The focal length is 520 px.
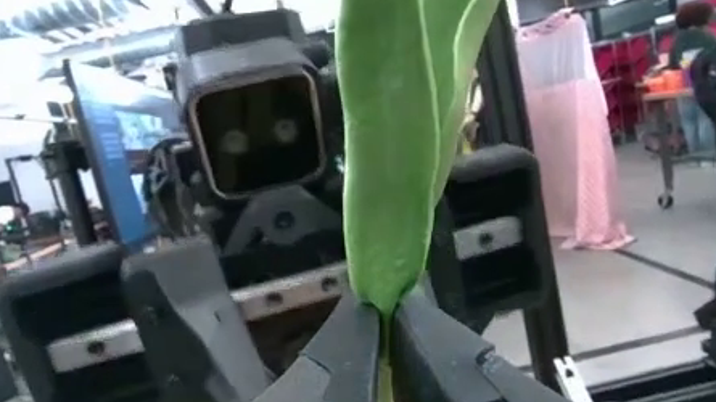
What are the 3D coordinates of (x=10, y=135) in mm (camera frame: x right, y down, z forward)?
(-3291, -618, 4775)

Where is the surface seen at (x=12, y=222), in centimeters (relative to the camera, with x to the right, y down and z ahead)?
(-305.4, 18.9, 441.3)

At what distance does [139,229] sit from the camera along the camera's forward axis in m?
1.203

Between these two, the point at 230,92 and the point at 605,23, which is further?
the point at 605,23

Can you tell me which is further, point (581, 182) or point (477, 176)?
point (581, 182)

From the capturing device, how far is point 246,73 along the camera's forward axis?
174 mm

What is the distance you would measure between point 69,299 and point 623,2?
5850 mm

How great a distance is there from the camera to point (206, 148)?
0.584 feet

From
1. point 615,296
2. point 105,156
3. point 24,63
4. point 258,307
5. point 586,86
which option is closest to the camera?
point 258,307

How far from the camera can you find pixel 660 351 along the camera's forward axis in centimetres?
237.7

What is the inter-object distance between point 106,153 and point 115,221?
0.156 meters

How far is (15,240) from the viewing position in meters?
4.371

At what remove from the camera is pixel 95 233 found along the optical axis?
121.8 centimetres

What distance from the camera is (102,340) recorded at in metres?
0.155

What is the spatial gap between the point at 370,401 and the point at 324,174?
5.24 inches

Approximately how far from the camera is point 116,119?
122.5cm

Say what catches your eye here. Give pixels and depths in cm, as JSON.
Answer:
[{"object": "green leafy stem", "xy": [385, 127], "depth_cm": 9.5}]

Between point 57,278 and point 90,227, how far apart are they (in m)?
1.199
